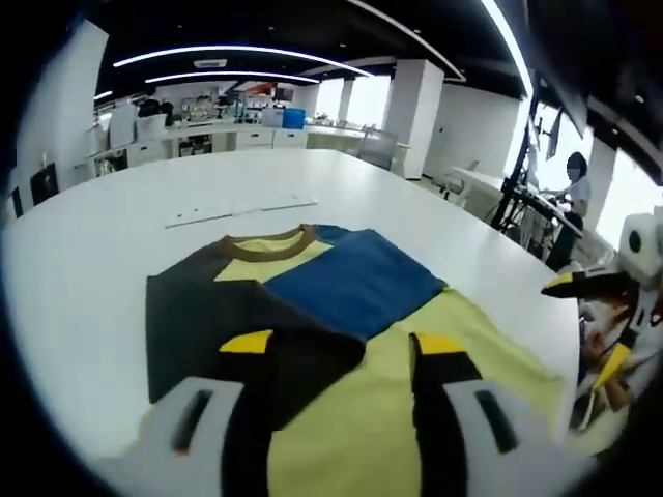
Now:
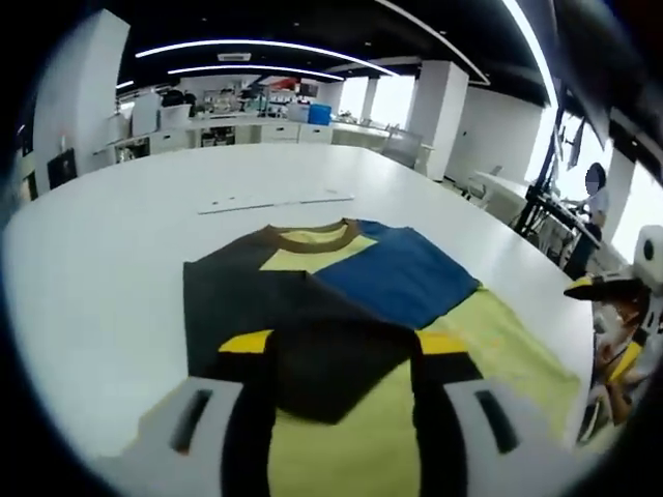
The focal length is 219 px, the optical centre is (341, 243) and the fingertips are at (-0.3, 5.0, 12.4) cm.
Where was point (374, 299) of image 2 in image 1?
[324, 306]
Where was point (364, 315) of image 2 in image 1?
[310, 323]
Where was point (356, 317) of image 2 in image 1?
[303, 325]
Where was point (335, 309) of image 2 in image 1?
[282, 317]
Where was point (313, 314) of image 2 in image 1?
[260, 323]
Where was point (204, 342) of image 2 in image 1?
[162, 354]
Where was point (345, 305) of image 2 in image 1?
[293, 314]
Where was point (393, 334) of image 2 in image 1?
[339, 343]
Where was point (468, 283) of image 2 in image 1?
[433, 284]
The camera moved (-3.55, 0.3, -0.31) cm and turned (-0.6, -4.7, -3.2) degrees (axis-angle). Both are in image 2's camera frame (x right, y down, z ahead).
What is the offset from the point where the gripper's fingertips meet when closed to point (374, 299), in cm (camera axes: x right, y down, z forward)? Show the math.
In image 1: (324, 306)
Lens distortion: small
Without the rotation = (324, 306) rotated by (0.6, 4.7, 3.2) degrees = (339, 303)
Disparity in x = 339 - 374 = -35 px
Pixels from centre = 339 - 341 = -2 px
Depth = (focal length * move right - pixels from centre * move ahead) / disparity = (219 * (-3.55) - (-2) * (-0.31)) / (-35) = (-777.45 - 0.62) / (-35) = -778.07 / (-35) = 22.2 cm
Right of the camera ~ 3.5 cm
Down from the camera ~ 5.9 cm
From the fingertips = (right, down, depth) - fingertips = (3.5, 5.9, 22.2) - (-0.3, 5.0, 12.4) = (3.8, 0.9, 9.8) cm
Between the fingers? no
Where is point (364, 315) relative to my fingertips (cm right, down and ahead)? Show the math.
In image 1: (310, 323)
Lens distortion: small
Without the rotation = (310, 323) rotated by (0.6, 4.7, 3.2) degrees = (324, 318)
Disparity in x = 324 - 364 = -40 px
Pixels from centre = 324 - 341 = -17 px
Depth = (focal length * move right - pixels from centre * move ahead) / disparity = (219 * (-3.55) - (-17) * (-0.31)) / (-40) = (-777.45 - 5.27) / (-40) = -782.72 / (-40) = 19.6 cm
Right of the camera ~ 2.1 cm
Down from the camera ~ 6.7 cm
From the fingertips = (right, down, depth) - fingertips = (2.1, 6.7, 19.6) - (-0.3, 5.0, 12.4) = (2.4, 1.7, 7.2) cm
Between the fingers? no
